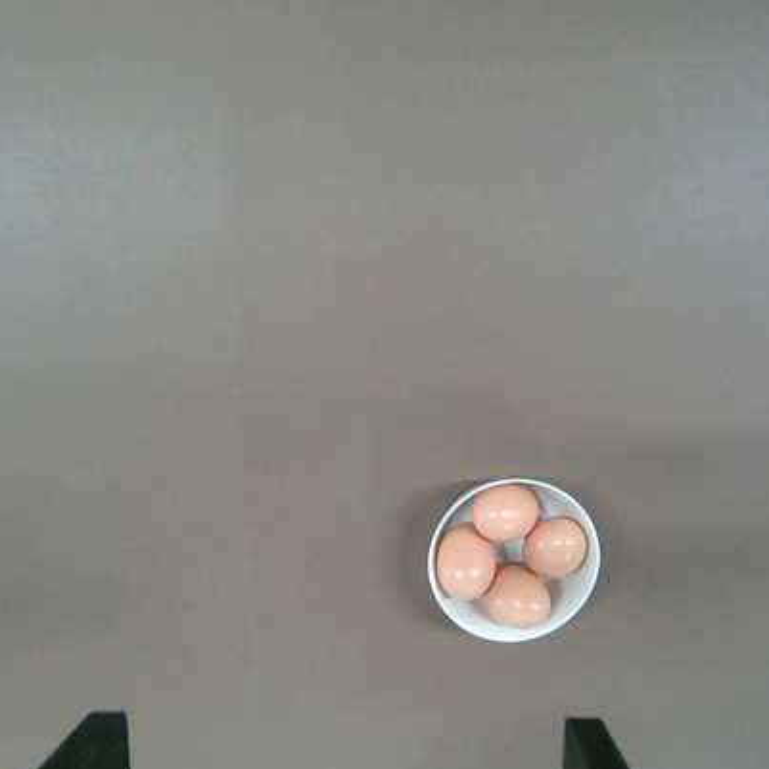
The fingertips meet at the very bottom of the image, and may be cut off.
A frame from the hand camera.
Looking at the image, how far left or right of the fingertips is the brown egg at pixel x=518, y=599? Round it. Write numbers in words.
Nine centimetres right.
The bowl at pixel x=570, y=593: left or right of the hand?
Right.
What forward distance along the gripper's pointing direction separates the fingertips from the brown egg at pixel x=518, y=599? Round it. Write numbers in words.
Thirty-three centimetres.
